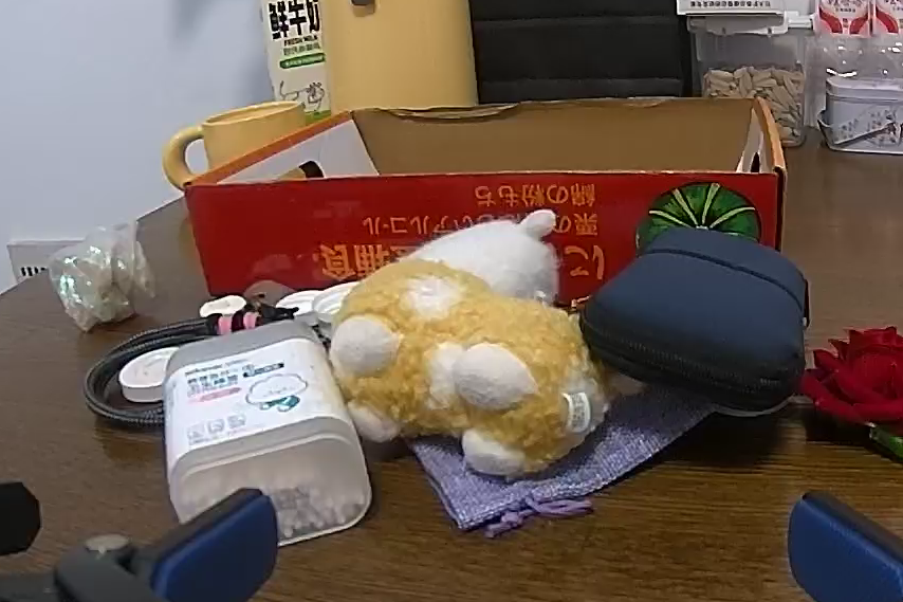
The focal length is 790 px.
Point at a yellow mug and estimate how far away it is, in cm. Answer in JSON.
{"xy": [237, 131], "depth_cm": 62.8}
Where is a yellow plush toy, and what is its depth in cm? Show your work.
Position in the image: (430, 351)
Opposite edges: (337, 320), (591, 428)
Apparent span = √((591 − 337)² + (428 − 320)²) = 276 px
Physical span ≈ 9.2 cm
Depth = focal length × physical span ÷ apparent span = 790 × 9.2 ÷ 276 = 26.3 cm
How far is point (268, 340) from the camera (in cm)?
28.2
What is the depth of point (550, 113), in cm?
58.4
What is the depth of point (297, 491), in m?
0.234
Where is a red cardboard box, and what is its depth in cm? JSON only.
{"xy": [349, 194], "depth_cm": 39.6}
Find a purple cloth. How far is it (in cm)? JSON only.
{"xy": [642, 423], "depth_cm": 27.1}
